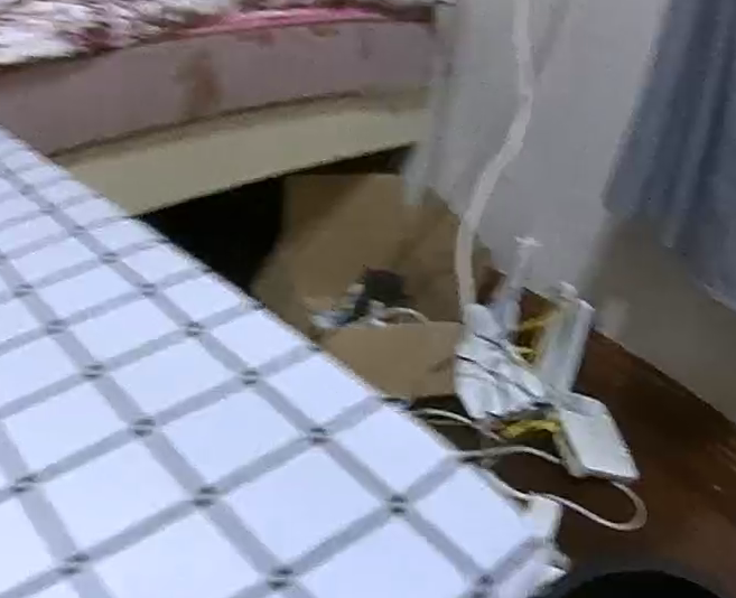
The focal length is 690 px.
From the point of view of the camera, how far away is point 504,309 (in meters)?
1.076

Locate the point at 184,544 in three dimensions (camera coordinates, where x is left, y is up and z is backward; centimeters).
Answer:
(5.2, -7.1, -18.4)

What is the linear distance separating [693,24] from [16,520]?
0.736 metres

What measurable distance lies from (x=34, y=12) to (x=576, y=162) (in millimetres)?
733

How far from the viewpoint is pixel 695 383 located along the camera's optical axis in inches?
36.17

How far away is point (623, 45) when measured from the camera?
849 millimetres

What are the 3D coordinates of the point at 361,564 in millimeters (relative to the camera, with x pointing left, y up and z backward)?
(0, -75, -186)

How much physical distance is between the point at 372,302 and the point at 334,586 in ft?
2.864

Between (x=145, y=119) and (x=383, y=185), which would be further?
(x=383, y=185)

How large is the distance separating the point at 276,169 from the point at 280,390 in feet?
2.229

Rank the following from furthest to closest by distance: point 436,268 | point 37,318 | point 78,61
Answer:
point 436,268
point 78,61
point 37,318

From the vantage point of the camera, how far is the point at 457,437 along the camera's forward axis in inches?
34.70

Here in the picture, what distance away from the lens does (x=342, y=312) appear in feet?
3.334

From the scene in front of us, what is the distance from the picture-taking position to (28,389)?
0.232 metres

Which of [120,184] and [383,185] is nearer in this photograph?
[120,184]

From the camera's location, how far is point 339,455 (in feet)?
0.730

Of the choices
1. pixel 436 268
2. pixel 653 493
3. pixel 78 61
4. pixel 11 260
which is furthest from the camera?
pixel 436 268

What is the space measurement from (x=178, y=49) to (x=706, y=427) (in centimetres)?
84.1

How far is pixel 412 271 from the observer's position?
1.056 metres

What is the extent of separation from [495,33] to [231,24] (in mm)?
431

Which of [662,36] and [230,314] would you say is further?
[662,36]

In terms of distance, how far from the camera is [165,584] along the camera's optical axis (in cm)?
17.1

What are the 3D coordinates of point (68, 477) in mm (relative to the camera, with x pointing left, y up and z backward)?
(95, -56, -200)
